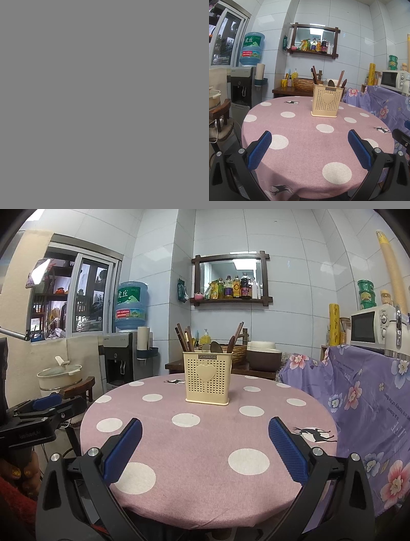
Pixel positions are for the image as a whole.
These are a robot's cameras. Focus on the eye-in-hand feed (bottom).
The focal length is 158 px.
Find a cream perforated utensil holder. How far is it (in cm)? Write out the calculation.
Pixel: (208, 379)
Edges: (185, 378), (229, 379)
Size in pixels = √((229 − 185)² + (379 − 378)²) = 44 px
Physical size ≈ 13.1 cm
Distance = focal length × physical size ÷ size in pixels = 158 × 13.1 ÷ 44 = 47.0 cm
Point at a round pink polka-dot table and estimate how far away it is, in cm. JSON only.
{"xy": [205, 444], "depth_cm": 28.1}
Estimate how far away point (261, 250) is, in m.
1.12
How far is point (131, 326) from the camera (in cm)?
107.5
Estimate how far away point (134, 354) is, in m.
1.05
